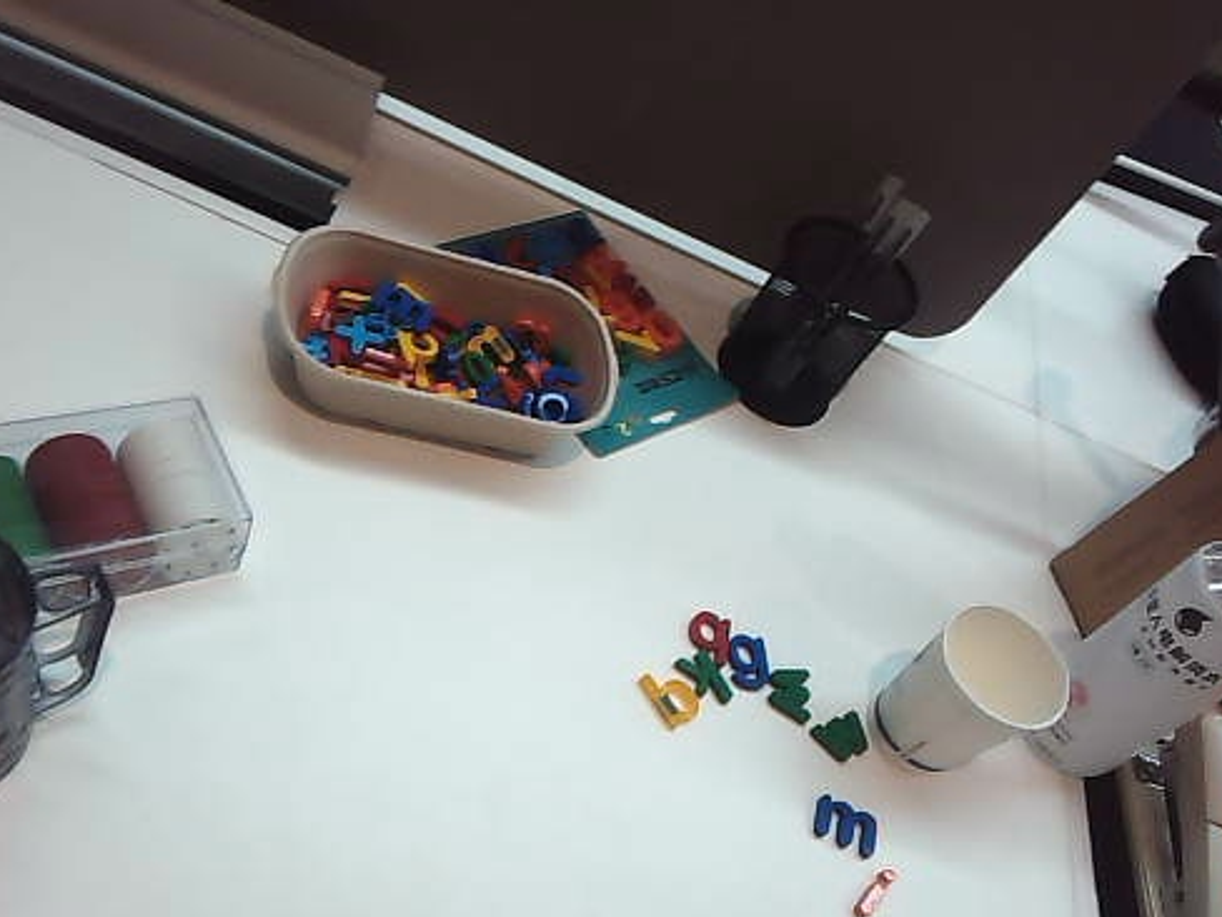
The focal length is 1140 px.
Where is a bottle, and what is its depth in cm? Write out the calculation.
Position in the image: (1170, 660)
Edges: (1146, 591), (1218, 703)
Span in pixels = sqrt((1218 - 1146)**2 + (703 - 591)**2) = 133 px
Actual span ~ 6.7 cm
Distance from the camera = focal length * actual span / span in pixels = 1140 * 6.7 / 133 = 57.4 cm
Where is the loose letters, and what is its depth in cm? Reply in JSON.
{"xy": [749, 662], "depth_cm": 62.9}
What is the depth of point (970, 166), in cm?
70.1
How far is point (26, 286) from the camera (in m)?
0.597
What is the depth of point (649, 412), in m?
0.713
